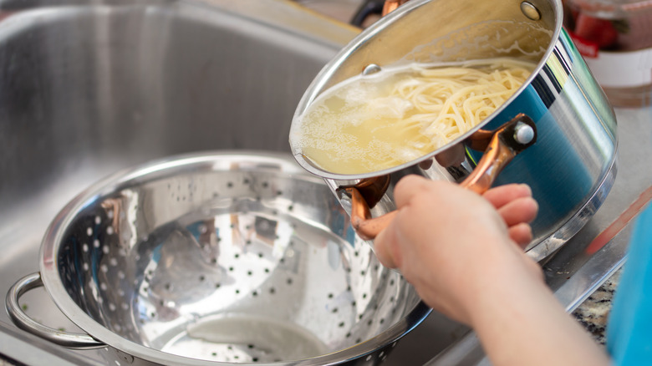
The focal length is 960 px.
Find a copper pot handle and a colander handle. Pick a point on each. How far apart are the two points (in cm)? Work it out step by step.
Copper pot handle: at (474, 182), depth ≈ 54.7 cm
Colander handle: at (38, 326), depth ≈ 64.3 cm
Difference across the image ≈ 29.2 cm
Depth difference = 64.3 − 54.7 = 9.6 cm
Straight-line distance = √(difference across the image² + depth difference²) = √(29.2² + 9.6²) = 30.7 cm
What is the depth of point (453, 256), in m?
0.493
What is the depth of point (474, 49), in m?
0.726
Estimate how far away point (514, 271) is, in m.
0.482
